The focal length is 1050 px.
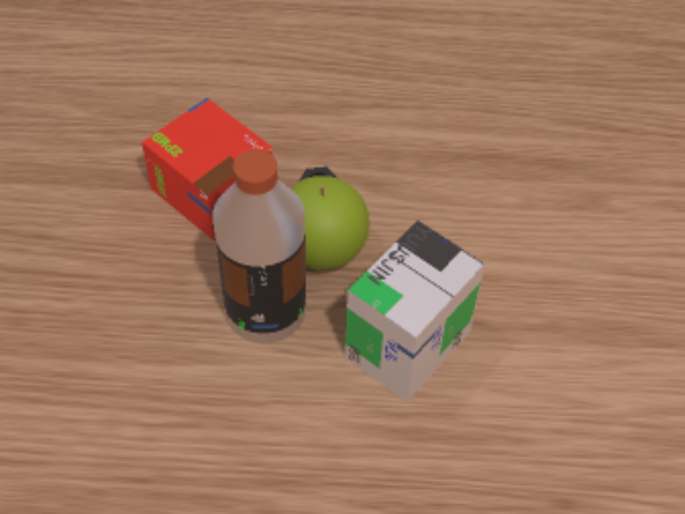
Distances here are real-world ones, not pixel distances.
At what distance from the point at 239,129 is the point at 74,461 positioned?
30.3 centimetres

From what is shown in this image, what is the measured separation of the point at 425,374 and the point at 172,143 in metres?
0.286

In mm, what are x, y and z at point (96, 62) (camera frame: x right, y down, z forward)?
(-240, -190, 1026)

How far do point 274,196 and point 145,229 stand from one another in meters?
0.215

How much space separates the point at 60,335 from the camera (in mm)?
844

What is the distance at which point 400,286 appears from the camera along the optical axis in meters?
0.761

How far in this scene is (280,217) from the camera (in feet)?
2.423

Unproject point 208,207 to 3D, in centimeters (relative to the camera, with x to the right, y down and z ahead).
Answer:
(-10.9, -4.1, 86.3)

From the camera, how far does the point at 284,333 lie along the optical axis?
0.839 meters

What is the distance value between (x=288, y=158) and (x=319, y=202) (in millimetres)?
134

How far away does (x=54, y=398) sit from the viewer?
2.660ft

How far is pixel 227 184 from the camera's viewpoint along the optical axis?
86.3cm

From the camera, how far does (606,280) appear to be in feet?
2.903

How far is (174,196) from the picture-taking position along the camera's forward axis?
0.904 meters

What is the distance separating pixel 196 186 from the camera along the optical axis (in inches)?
33.69

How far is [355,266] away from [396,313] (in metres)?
0.148

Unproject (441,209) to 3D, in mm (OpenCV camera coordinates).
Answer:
(87, -42, 927)
